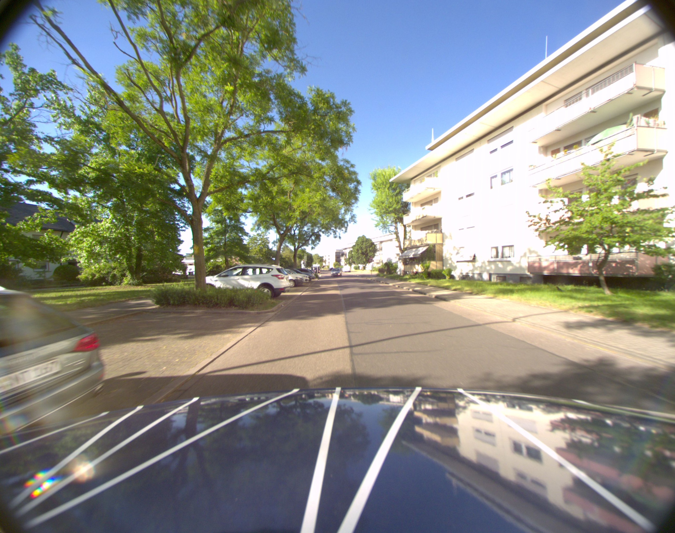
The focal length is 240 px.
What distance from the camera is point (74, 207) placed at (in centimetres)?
1278

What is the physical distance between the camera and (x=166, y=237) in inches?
823

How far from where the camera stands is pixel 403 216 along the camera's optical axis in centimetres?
2934

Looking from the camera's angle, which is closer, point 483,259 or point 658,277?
point 658,277

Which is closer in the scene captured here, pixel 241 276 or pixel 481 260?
pixel 241 276

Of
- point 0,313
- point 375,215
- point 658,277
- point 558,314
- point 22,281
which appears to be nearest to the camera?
point 0,313

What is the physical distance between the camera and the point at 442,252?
23.4 metres

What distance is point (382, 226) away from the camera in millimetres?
30283

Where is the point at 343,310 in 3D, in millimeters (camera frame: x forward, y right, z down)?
(9000, 168, 1571)

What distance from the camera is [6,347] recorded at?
1946 mm

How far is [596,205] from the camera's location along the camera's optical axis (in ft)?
28.7

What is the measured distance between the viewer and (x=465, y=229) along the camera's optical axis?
69.8ft

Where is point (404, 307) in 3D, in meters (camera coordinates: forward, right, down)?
(9.42, 2.61, 1.51)

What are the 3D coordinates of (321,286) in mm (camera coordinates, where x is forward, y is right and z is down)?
(20280, -1463, 1501)

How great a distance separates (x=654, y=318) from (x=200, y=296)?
13210mm

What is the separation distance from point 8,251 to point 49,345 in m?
15.3

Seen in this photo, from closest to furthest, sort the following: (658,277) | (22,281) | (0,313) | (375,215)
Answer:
(0,313) → (658,277) → (22,281) → (375,215)

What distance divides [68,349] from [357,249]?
2911 inches

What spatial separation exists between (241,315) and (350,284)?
1388 centimetres

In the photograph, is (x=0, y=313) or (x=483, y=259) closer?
(x=0, y=313)

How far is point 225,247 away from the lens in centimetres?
3279

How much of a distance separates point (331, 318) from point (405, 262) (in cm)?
2121

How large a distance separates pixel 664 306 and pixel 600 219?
3.18 metres
